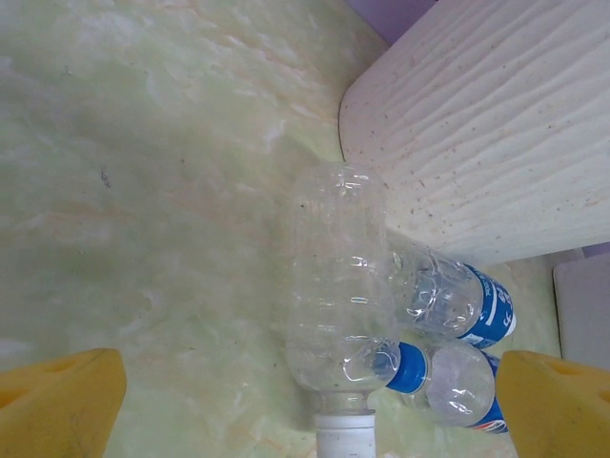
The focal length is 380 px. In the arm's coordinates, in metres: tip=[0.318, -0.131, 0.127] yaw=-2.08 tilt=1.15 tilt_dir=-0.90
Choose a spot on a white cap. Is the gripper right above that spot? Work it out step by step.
White cap: at (346, 436)
Spot straight below the gripper: (152, 380)
Error right in the picture ~ 0.083 m
Error up in the picture ~ -0.021 m
Picture right, in the arm's axes = (cos(yaw), sin(yaw)) = (cos(-2.08), sin(-2.08)) = (-0.487, -0.873)
Picture up, in the arm's axes = (-sin(yaw), cos(yaw)) = (0.873, -0.487)
Move = error right * picture right + error up * picture up = 0.083 * (-0.487, -0.873) + (-0.021) * (0.873, -0.487) = (-0.059, -0.062) m
Goal = tip + move = (0.318, -0.131) + (-0.059, -0.062) = (0.259, -0.193) m
Distance to move = sqrt((-0.059)**2 + (-0.062)**2) = 0.086 m
Lined up (within 0.02 m)? 0.086 >= 0.02, so no
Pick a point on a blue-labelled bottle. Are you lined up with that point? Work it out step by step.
Blue-labelled bottle: at (443, 296)
Spot straight below the gripper: (152, 380)
Error right in the picture ~ 0.158 m
Error up in the picture ~ 0.060 m
Picture right, in the arm's axes = (cos(yaw), sin(yaw)) = (cos(-2.08), sin(-2.08)) = (-0.487, -0.873)
Picture up, in the arm's axes = (-sin(yaw), cos(yaw)) = (0.873, -0.487)
Move = error right * picture right + error up * picture up = 0.158 * (-0.487, -0.873) + 0.060 * (0.873, -0.487) = (-0.025, -0.167) m
Goal = tip + move = (0.318, -0.131) + (-0.025, -0.167) = (0.293, -0.298) m
Distance to move = sqrt((-0.025)**2 + (-0.167)**2) = 0.169 m
Lined up (within 0.02 m)? 0.169 >= 0.02, so no
